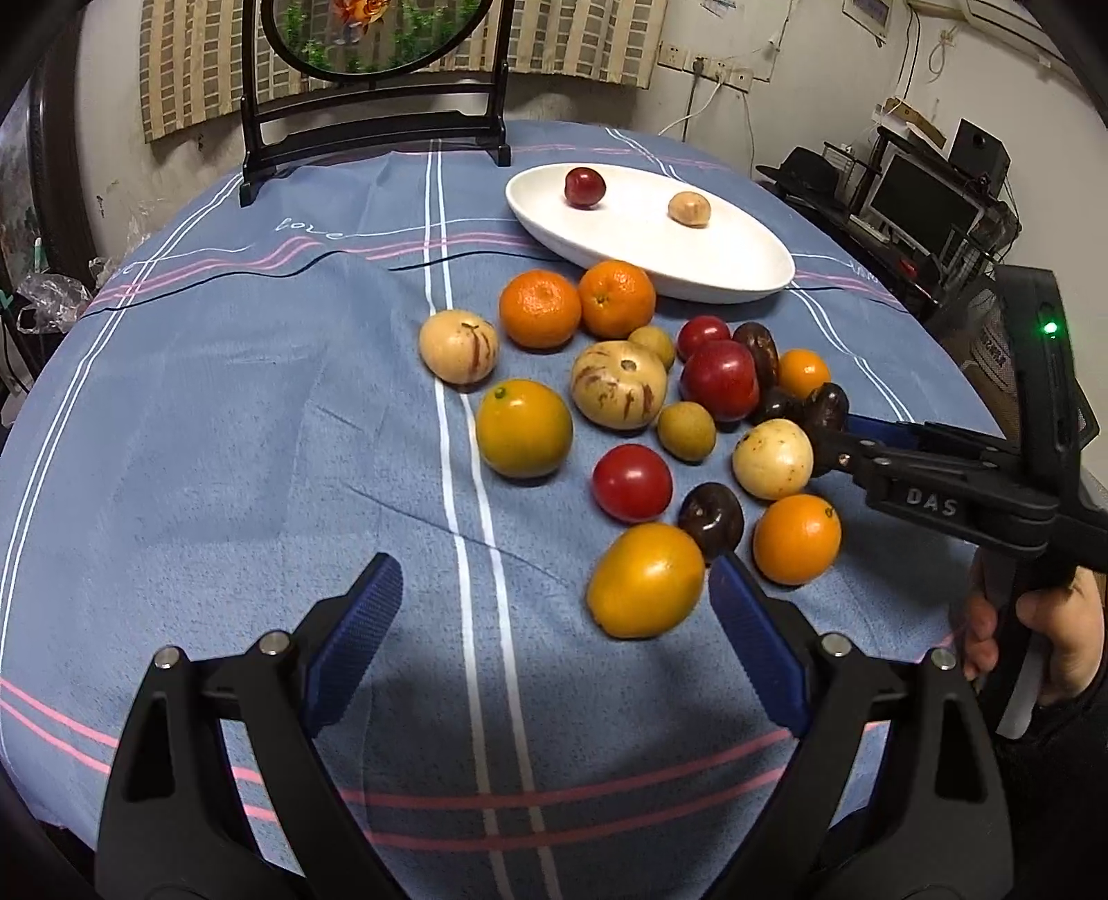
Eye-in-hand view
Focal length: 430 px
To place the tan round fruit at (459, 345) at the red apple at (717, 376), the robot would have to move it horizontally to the right in the image.
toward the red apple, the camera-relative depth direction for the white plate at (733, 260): closer
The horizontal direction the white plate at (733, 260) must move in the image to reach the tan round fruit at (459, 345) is left.
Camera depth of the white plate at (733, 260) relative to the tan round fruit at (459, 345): farther.
